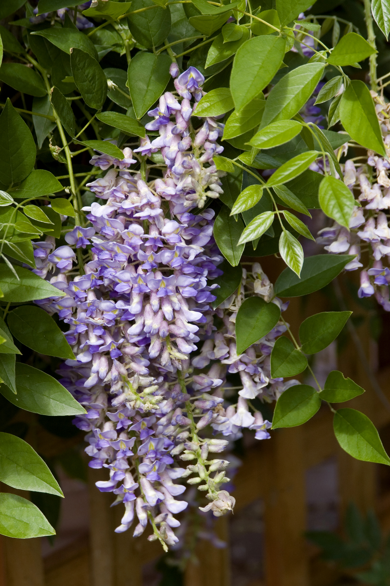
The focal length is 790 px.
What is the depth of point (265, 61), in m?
0.439
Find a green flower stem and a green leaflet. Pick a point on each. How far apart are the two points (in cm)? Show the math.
Green flower stem: at (198, 443), depth ≈ 51.9 cm
Green leaflet: at (311, 275), depth ≈ 54.5 cm
Gap across the image ≈ 13.7 cm
Depth gap = 54.5 − 51.9 = 2.6 cm
Distance = √(gap across the image² + depth gap²) = √(13.7² + 2.6²) = 13.9 cm
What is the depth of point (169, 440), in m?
0.533
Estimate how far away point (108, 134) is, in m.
0.534
